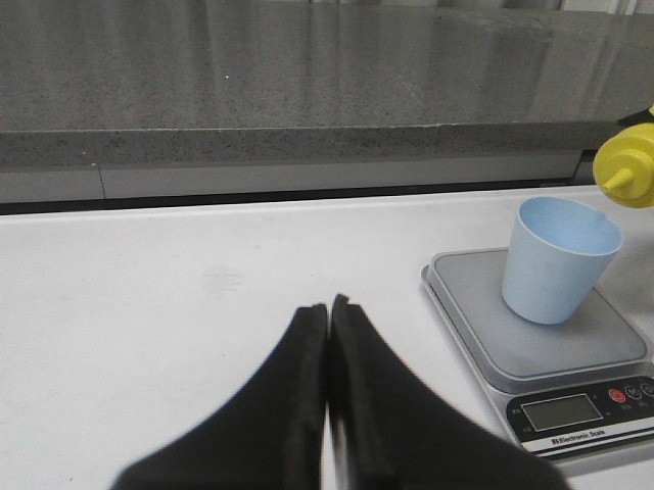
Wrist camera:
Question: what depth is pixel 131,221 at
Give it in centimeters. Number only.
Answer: 54.6

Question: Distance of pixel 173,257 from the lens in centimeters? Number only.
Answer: 50.0

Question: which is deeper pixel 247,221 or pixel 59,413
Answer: pixel 247,221

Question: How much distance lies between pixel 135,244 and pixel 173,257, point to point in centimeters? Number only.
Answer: 4.6

